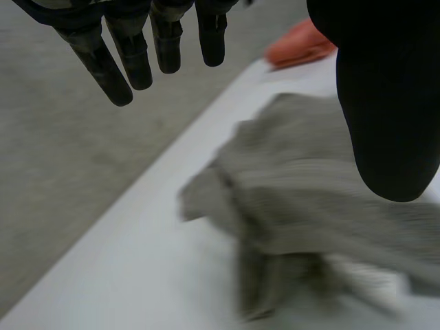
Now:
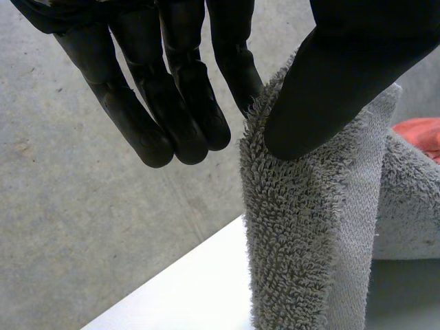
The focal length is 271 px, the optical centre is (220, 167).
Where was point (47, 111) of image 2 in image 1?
out of view
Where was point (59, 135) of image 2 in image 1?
out of view
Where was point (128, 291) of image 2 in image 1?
[49, 265]
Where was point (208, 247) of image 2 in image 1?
[125, 200]
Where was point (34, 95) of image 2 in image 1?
out of view
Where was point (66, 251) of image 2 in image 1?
out of view
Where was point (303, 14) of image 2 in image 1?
out of view
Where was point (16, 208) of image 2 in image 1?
out of view
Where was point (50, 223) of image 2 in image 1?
out of view
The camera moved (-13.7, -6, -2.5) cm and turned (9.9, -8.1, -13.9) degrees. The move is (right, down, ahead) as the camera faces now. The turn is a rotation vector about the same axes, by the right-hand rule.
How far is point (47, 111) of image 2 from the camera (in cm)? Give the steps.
In image 1: out of view, so can't triangulate
Depth ≈ 56.7 cm
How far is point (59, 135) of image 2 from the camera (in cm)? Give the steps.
In image 1: out of view, so can't triangulate
Depth ≈ 57.8 cm
